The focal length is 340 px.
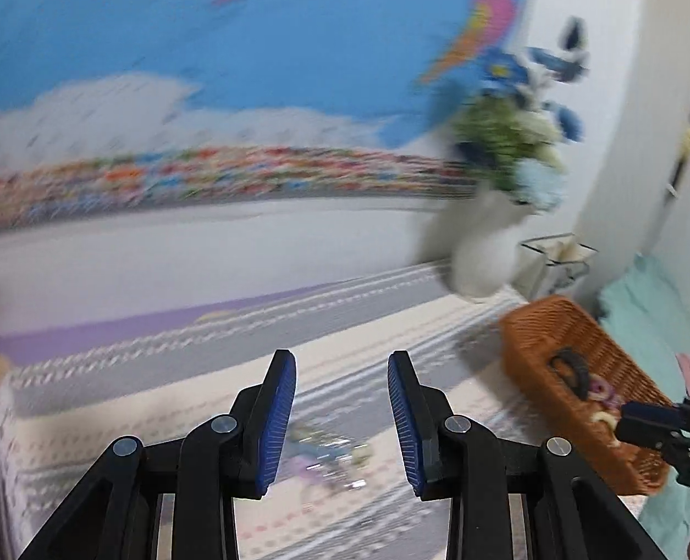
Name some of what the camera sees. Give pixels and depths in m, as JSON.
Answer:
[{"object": "basket", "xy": [545, 329], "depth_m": 0.427}]

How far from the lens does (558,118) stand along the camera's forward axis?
404 mm

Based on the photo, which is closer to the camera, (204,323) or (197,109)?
(197,109)

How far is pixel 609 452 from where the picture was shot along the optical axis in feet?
0.721

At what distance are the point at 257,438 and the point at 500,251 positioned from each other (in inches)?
16.77

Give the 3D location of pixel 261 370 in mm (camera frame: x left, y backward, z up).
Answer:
(81, -317, -88)

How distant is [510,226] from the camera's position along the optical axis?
413 millimetres

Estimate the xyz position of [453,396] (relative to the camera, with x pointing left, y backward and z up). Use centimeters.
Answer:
(-11.6, -33.7, -12.6)

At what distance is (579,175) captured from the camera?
2.162 ft

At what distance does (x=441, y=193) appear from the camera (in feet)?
1.496

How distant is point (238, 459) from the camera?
0.241ft

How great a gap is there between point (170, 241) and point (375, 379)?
0.834 feet

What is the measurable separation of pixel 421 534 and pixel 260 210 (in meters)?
0.344

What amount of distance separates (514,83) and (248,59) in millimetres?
287

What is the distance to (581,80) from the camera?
18.27 inches

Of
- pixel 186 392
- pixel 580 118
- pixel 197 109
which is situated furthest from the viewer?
pixel 580 118

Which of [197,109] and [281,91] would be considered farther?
[281,91]

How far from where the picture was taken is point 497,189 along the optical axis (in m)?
0.388
